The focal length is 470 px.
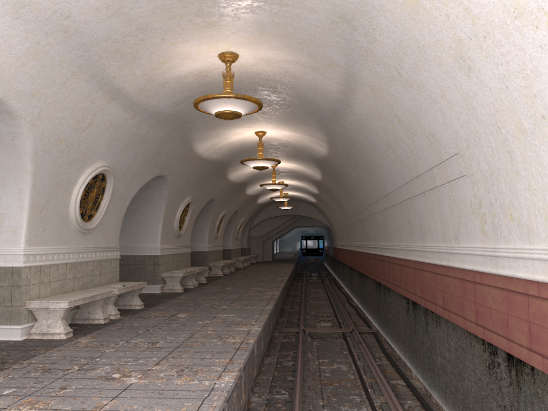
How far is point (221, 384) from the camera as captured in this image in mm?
4286

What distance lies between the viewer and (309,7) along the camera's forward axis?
5.08m

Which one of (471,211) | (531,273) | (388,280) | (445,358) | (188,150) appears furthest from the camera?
(188,150)

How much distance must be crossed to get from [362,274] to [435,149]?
11053 millimetres

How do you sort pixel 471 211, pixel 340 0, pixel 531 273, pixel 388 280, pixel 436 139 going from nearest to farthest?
pixel 531 273 < pixel 340 0 < pixel 471 211 < pixel 436 139 < pixel 388 280

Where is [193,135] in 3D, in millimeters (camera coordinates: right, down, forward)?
(-1751, -1541, 10389)

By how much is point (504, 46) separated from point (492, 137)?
0.96m

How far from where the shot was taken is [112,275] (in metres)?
9.36

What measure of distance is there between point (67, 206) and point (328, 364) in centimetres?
570

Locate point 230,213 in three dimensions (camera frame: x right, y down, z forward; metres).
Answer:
(-1.98, 0.38, 21.77)

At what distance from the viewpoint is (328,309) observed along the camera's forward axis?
17.2 m

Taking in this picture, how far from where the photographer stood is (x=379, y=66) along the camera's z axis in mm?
5417

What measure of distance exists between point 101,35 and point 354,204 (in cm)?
1034

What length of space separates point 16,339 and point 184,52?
450 centimetres

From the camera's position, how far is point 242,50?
675 centimetres

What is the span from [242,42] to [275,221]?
83.6ft

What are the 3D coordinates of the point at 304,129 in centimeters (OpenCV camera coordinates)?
(69, -171, 1072)

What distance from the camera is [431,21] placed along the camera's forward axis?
3.89m

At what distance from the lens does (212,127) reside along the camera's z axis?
1047 cm

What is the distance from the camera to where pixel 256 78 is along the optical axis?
25.9 feet

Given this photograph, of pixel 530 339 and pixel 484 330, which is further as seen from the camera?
pixel 484 330

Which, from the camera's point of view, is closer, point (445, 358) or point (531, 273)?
point (531, 273)

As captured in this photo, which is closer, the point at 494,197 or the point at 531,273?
the point at 531,273
